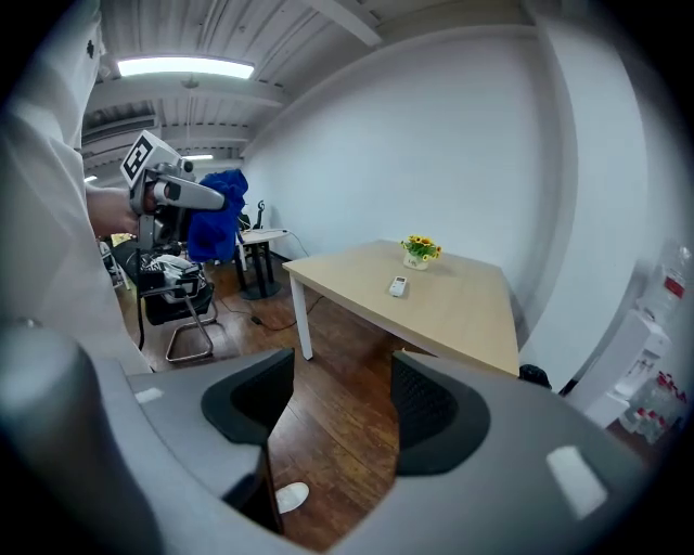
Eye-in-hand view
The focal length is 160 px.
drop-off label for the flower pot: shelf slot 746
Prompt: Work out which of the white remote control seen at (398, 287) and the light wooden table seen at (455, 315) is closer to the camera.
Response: The light wooden table

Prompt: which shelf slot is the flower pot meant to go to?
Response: shelf slot 746

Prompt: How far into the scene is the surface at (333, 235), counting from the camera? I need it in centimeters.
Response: 177.3 cm

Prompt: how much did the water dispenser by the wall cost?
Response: i can't tell what it cost from a photo.

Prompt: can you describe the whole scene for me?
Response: this is a room with a wood-look floor, white walls and ceiling lights, seen through a wide fisheye lens past two dark gripper jaws. a table with yellow flowers and a small white device stands in the middle, with a water dispenser and bottles off to the right. on the left, someone in light clothing is holding another gripper near something blue.

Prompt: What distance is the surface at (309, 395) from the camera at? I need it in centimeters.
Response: 76.2 cm

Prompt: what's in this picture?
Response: it's a fisheye view of an indoor room with a table, a small pot of flowers, some chairs and gripper jaws in the foreground.

